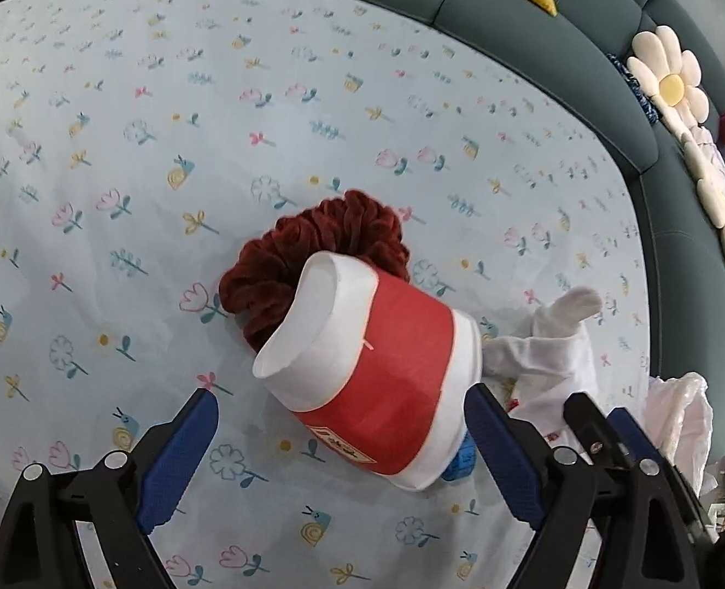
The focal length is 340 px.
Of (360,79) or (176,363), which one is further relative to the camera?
(360,79)

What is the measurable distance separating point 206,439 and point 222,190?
0.123 meters

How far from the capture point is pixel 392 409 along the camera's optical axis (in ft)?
0.365

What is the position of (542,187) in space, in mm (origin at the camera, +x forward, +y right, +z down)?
(237, 148, -86)

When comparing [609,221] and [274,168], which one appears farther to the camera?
[609,221]

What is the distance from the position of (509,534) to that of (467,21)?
2.592 feet

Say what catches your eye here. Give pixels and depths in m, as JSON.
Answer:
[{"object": "pale blue flower-print cloth", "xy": [118, 168], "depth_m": 0.143}]

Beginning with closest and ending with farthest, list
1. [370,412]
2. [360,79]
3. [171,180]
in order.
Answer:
[370,412] → [171,180] → [360,79]

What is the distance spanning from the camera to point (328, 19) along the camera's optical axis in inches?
8.99

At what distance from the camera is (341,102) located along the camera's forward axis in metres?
0.199

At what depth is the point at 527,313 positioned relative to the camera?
19.7 centimetres

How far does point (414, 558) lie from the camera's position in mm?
137

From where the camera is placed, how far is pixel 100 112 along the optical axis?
5.74 inches

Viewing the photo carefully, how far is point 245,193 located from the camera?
0.163 m

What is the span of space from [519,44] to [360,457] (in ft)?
2.557

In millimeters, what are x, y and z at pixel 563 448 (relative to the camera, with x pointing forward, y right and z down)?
(71, 54, 40)

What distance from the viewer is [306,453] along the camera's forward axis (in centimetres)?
13.8

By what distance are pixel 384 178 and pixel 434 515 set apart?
7.52 inches
